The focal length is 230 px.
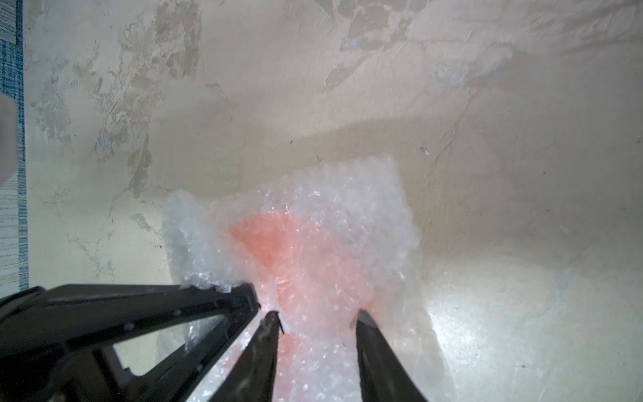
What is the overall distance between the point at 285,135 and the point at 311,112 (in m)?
0.030

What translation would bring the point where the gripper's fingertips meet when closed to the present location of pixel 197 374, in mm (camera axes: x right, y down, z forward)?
(-54, 22, 5)

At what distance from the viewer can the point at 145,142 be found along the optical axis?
0.273m

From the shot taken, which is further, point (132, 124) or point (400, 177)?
point (132, 124)

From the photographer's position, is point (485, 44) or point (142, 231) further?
point (142, 231)

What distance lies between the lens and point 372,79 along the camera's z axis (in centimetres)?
17.1

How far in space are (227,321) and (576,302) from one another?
0.632 feet

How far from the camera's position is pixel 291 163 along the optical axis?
0.197 meters

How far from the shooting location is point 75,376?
7.9 centimetres

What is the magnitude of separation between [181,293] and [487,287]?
0.577 ft

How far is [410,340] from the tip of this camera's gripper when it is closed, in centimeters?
10.0

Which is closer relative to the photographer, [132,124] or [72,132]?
[132,124]

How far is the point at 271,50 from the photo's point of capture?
0.669 ft

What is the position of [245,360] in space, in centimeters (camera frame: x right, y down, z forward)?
(-2.2, 4.6, 6.8)

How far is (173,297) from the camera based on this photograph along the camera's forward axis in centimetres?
9.8

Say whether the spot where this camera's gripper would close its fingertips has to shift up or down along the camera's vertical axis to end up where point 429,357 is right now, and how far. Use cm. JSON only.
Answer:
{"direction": "down", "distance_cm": 5.2}

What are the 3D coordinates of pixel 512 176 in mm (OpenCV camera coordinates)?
(121, -13, 139)

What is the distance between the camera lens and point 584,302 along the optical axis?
12.7 cm

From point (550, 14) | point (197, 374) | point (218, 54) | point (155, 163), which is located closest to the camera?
point (197, 374)

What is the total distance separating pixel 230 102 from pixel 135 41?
0.174 meters

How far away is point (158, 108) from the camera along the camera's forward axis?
0.861 ft

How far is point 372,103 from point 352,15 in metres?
0.067

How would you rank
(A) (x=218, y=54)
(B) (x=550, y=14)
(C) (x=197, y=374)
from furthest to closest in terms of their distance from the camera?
(A) (x=218, y=54)
(B) (x=550, y=14)
(C) (x=197, y=374)

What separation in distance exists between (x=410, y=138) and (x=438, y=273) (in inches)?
3.54

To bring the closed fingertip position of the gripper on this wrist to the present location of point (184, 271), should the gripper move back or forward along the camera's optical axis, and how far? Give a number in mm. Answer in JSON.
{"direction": "forward", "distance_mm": 18}

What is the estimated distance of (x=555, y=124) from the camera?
0.432 ft

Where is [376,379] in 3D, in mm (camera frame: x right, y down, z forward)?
(17, 50, 67)
